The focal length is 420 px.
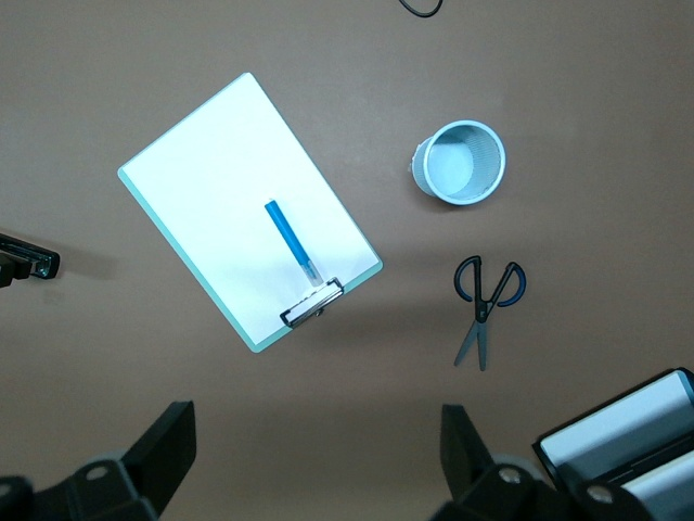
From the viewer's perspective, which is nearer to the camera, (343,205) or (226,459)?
(343,205)

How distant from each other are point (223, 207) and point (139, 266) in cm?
14.6

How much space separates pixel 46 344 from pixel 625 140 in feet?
2.774

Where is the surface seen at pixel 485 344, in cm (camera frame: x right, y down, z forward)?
(19.0, 11.5, 58.8)

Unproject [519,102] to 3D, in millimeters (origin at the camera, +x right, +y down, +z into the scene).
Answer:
(220, -207, 540)

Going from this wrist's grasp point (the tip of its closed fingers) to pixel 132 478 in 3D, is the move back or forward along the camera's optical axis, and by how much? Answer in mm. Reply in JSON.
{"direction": "back", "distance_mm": 52}

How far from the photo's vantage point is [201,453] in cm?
62.1

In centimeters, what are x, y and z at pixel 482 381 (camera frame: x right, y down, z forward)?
(19.0, 17.1, 59.9)

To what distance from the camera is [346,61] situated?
534 millimetres

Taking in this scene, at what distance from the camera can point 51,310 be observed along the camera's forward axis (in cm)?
58.8

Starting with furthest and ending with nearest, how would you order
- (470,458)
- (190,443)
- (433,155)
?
1. (433,155)
2. (190,443)
3. (470,458)

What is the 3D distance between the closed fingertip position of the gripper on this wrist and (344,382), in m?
0.452

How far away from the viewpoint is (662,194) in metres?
0.556

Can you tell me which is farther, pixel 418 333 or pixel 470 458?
pixel 418 333

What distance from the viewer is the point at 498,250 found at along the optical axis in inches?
22.45

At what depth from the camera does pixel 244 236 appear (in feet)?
1.863

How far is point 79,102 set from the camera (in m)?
0.543

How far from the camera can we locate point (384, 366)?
59.7 cm

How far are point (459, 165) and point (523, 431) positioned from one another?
0.396 meters

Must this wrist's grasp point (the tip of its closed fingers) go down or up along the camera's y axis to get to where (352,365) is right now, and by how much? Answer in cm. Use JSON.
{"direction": "down", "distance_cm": 8.6}

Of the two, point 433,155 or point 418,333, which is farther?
point 418,333

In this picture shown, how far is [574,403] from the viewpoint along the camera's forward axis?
0.603 m

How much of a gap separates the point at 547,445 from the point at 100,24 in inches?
32.43

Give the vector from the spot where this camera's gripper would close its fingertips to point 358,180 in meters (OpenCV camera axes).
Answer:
(0.022, -0.168, 0.393)

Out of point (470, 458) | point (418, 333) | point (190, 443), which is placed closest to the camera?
point (470, 458)

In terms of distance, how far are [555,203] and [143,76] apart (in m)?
0.567

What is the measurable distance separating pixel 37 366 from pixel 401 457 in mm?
547
